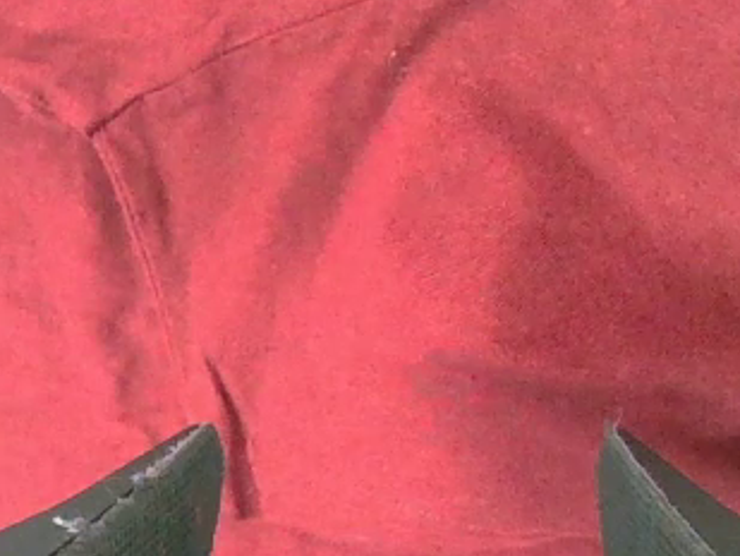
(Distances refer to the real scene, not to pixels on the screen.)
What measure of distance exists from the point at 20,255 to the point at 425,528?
130 millimetres

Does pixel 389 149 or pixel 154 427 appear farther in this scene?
pixel 154 427

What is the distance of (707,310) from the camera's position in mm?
189

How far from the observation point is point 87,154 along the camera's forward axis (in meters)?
0.245

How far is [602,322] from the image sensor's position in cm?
19.8

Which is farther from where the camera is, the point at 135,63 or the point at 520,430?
the point at 135,63

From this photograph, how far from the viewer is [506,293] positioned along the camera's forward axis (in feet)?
0.677

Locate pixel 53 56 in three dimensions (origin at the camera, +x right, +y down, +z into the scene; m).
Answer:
(-0.078, -0.055, 0.243)

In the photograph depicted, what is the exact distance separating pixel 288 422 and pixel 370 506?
2.9 cm

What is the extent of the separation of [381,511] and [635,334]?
78 millimetres

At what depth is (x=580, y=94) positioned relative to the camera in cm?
19.7

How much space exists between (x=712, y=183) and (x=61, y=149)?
0.160 meters

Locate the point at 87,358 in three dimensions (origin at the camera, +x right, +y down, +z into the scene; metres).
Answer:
(-0.075, 0.022, 0.257)

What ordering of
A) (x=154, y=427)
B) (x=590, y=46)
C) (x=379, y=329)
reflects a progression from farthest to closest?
(x=154, y=427)
(x=379, y=329)
(x=590, y=46)

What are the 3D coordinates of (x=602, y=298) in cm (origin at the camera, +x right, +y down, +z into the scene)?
(4.9, 0.4, 19.7)

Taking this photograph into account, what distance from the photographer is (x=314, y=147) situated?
0.724 ft

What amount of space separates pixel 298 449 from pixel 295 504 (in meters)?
0.015

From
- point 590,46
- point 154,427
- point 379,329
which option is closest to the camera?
point 590,46

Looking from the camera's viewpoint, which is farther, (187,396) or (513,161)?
(187,396)

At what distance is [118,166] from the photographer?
0.793 ft

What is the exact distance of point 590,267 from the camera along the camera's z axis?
19.8cm

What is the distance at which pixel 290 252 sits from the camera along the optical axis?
228mm

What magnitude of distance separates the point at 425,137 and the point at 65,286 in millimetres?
108
